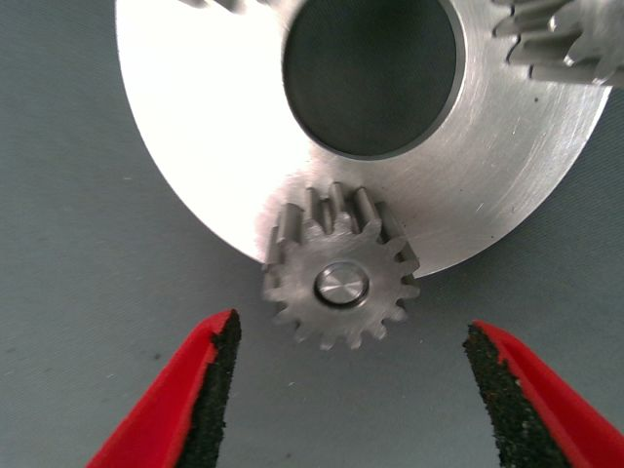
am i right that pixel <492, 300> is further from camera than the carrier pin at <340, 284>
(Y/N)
Y.

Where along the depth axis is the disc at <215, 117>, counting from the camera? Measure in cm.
I'd say 10.6 cm.

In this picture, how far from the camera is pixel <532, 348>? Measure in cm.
Roughly 15.5 cm from the viewpoint.

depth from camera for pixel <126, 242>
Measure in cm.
About 12.8 cm from the camera.

